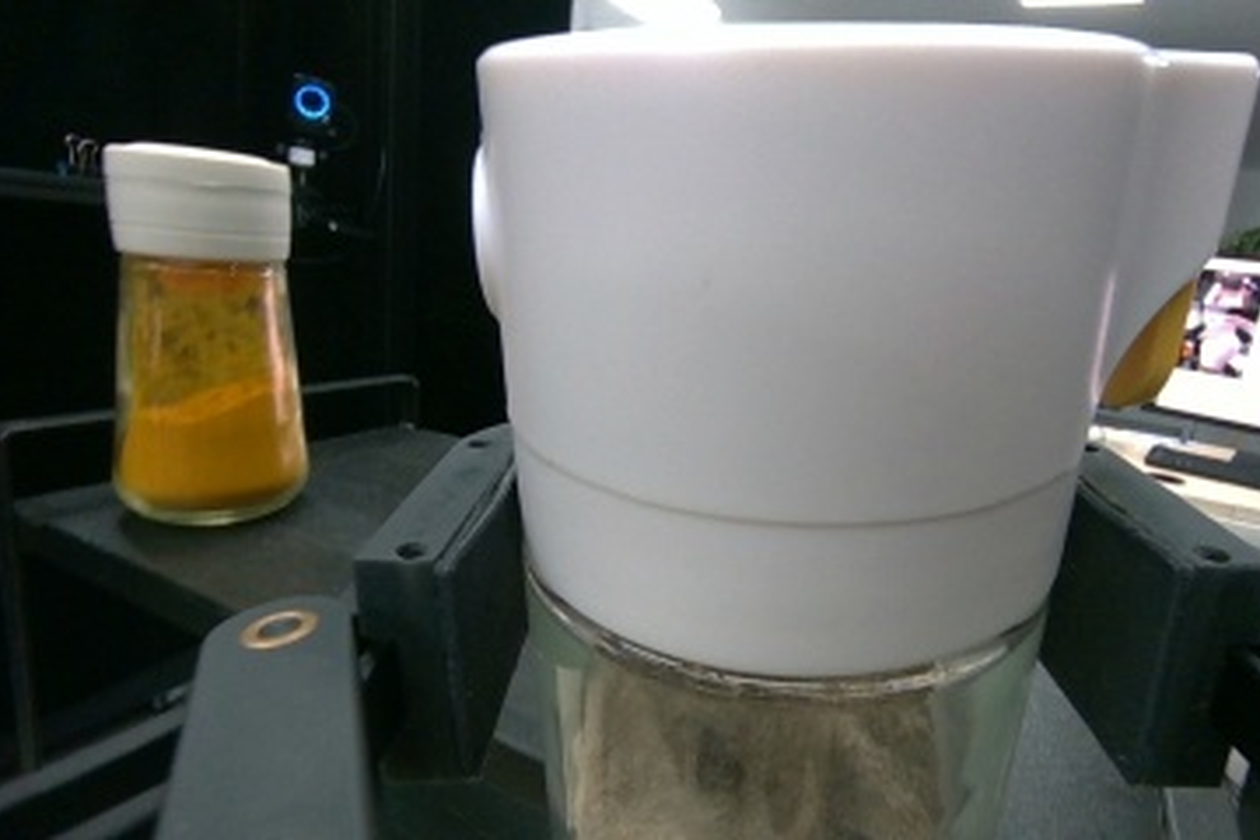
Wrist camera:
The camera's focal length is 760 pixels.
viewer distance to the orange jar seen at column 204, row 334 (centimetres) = 26
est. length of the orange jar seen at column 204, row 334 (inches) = 5
